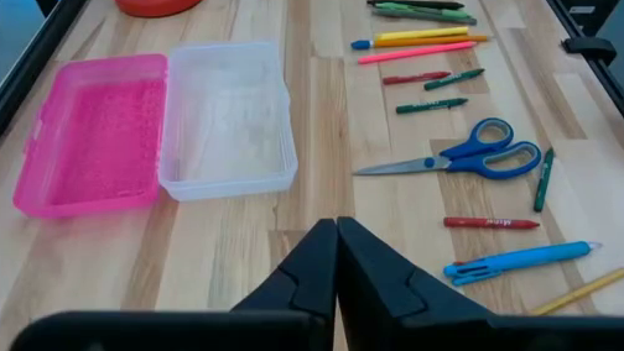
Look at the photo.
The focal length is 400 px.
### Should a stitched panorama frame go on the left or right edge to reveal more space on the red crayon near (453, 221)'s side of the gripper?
Right

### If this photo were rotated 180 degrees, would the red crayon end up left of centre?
Yes

